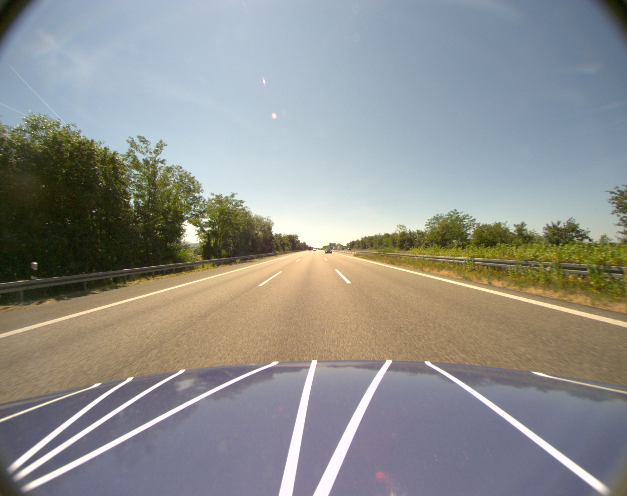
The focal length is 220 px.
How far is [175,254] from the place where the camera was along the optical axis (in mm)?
19687

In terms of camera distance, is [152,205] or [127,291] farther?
[152,205]

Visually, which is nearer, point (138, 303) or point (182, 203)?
point (138, 303)

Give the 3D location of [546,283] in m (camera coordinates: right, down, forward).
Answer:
(7.41, 1.04, 7.04)

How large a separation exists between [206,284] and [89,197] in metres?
6.93

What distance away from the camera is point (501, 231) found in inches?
1521

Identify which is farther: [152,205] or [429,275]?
[152,205]

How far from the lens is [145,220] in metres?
17.2

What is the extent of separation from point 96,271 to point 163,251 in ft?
15.8

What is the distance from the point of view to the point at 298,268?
59.4 feet

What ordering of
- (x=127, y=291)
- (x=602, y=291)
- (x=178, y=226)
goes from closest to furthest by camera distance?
(x=602, y=291), (x=127, y=291), (x=178, y=226)

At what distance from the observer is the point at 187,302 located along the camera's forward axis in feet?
24.0

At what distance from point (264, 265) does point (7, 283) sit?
627 inches

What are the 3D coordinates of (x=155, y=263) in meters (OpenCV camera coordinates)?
(-12.54, 0.99, 17.33)

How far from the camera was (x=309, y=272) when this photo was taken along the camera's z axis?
48.5ft

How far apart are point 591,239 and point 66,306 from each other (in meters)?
47.8

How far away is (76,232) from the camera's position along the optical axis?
11.8m

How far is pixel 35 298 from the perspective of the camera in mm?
9427

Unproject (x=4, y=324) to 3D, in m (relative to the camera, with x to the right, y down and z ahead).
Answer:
(-7.92, 1.90, 5.62)

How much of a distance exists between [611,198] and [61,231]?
143ft

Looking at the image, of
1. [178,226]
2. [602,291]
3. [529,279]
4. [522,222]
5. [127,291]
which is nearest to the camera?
[602,291]

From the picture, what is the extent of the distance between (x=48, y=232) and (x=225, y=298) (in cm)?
1076

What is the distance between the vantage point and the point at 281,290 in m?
8.85
